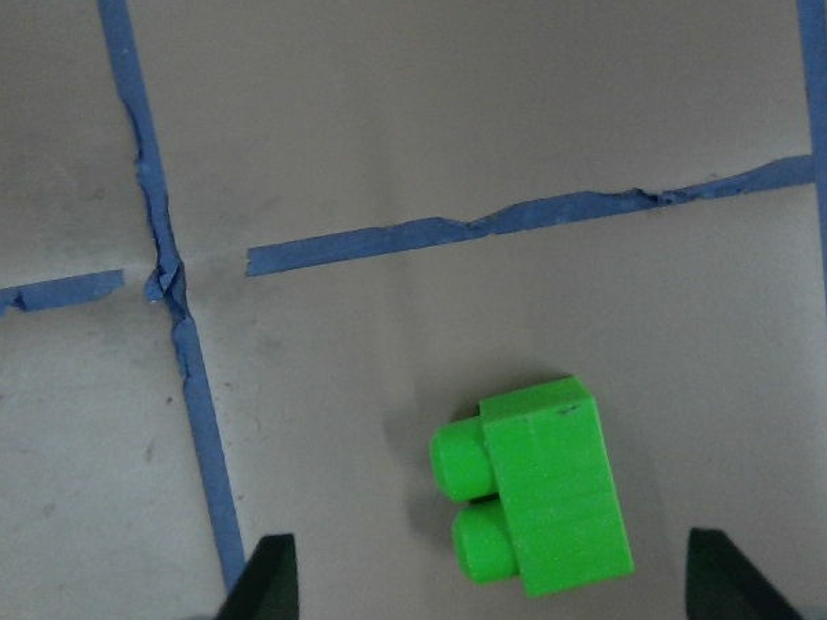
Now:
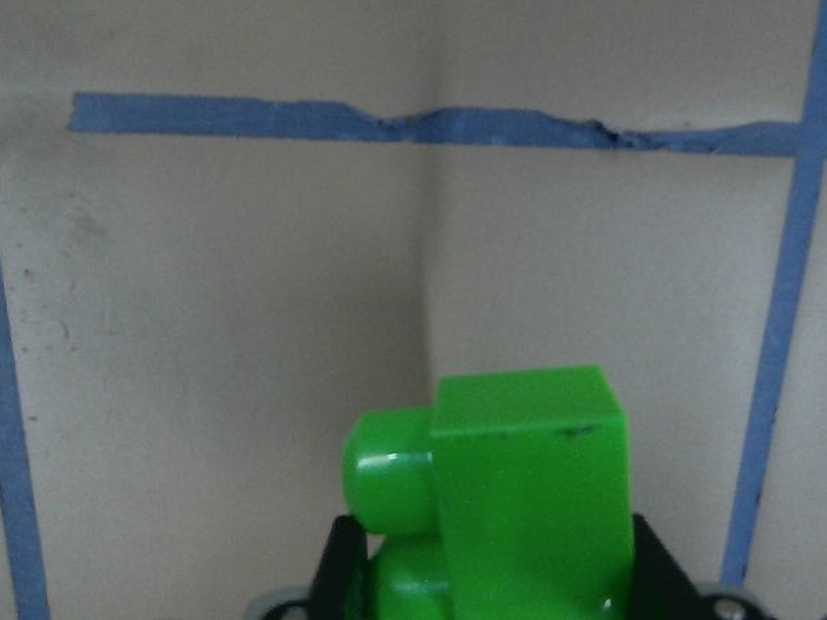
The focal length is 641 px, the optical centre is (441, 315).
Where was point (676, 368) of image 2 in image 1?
[754, 377]
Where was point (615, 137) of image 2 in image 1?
[655, 198]
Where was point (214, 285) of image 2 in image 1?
[362, 371]
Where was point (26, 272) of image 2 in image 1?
[227, 384]
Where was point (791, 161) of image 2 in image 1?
[813, 185]
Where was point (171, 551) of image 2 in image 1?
[357, 595]
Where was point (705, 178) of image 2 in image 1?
[740, 214]
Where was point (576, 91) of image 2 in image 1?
[616, 169]
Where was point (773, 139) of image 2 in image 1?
[792, 171]
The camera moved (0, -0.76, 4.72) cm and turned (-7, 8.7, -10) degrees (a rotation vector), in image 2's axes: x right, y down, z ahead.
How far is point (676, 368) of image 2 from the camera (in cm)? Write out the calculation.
Same point in image 1: (754, 377)
Lens distortion: small
Corrected for the turn = (754, 377) rotated by (7, -8.7, 10) degrees = (632, 339)
Disparity in x = 632 - 676 = -44 px
Pixels from centre = 632 - 441 = 191 px
Depth = (focal length * move right - pixels from centre * move ahead) / disparity = (641 * 0 - 191 * 4.72) / (-44) = (0 - 901.52) / (-44) = -901.52 / (-44) = 20.5 cm
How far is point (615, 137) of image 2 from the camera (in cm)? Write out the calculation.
Same point in image 1: (655, 198)
Lens distortion: small
Corrected for the turn = (655, 198) rotated by (7, -8.7, 10) degrees = (579, 152)
Disparity in x = 579 - 615 = -36 px
Pixels from centre = 579 - 441 = 138 px
Depth = (focal length * move right - pixels from centre * move ahead) / disparity = (641 * 0 - 138 * 4.72) / (-36) = (0 - 651.36) / (-36) = -651.36 / (-36) = 18.1 cm
